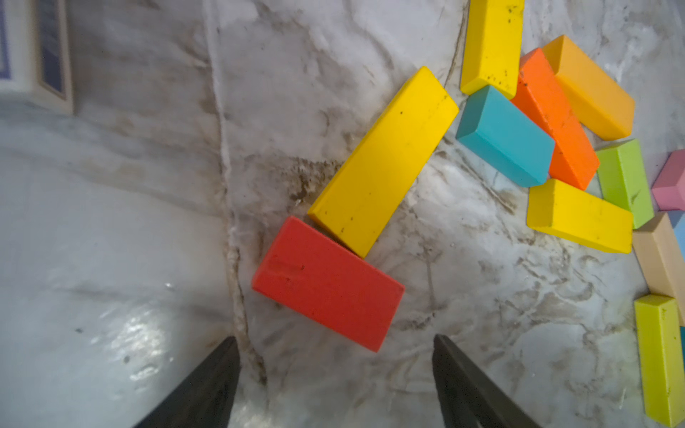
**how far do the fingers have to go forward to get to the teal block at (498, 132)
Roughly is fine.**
8 centimeters

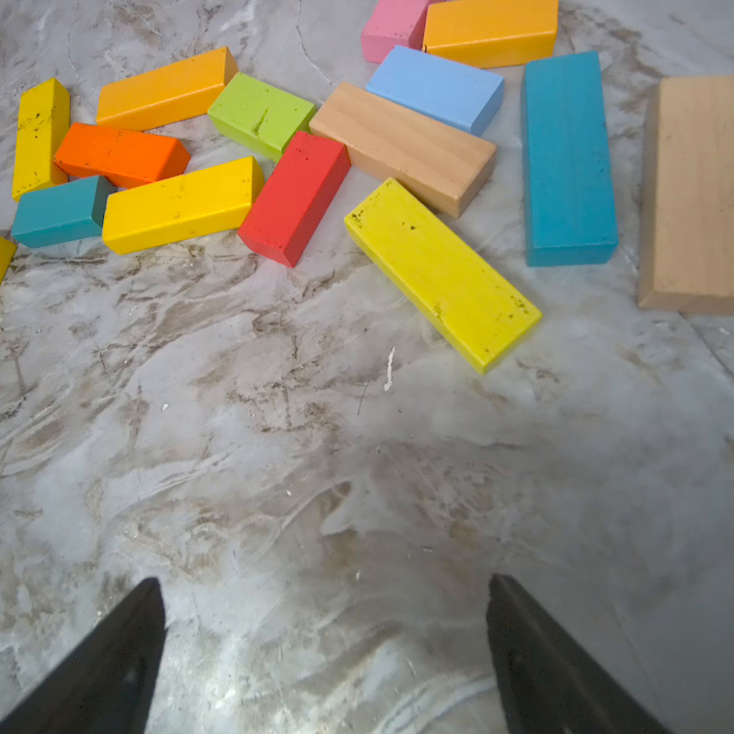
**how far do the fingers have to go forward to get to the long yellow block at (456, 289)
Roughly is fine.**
10 centimeters

